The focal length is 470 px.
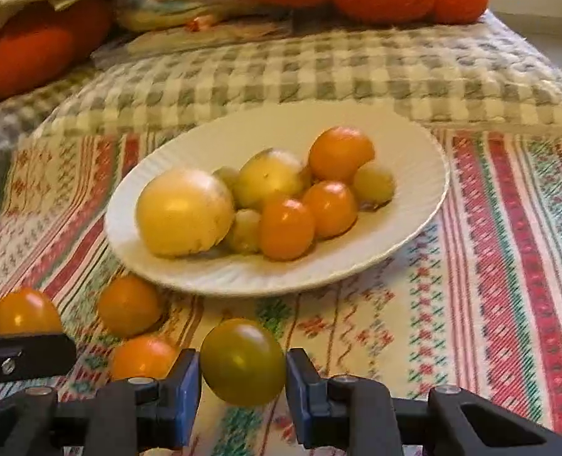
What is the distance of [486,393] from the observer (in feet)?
0.64

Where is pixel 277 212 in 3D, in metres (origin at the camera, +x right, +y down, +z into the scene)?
(-0.002, -0.008, 0.247)

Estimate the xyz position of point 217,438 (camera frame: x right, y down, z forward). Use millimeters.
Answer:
(-28, 95, 195)

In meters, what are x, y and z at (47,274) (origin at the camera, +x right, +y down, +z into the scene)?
(-0.174, 0.034, 0.318)

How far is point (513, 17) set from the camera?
1.90 metres

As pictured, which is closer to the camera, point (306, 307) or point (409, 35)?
point (306, 307)

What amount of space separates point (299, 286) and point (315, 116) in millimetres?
195

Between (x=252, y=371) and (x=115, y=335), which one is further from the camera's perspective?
(x=115, y=335)

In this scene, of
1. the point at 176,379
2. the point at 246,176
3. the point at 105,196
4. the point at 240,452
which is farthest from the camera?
the point at 105,196

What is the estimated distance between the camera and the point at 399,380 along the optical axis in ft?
0.67

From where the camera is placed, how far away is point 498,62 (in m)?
0.36

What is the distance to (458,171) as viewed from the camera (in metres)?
0.33

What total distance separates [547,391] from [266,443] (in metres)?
0.14

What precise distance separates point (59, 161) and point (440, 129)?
0.35 metres

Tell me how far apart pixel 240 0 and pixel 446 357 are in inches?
20.52

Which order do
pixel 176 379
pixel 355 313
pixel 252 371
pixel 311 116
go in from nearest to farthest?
pixel 176 379, pixel 252 371, pixel 355 313, pixel 311 116

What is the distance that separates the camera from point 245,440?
19.3cm

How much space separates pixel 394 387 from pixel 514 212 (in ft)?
0.54

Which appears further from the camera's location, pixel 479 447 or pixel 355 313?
pixel 355 313

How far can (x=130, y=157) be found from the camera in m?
0.41

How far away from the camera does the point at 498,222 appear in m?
0.29

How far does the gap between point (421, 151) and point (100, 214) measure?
0.854ft

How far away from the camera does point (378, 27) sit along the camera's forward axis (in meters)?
0.46
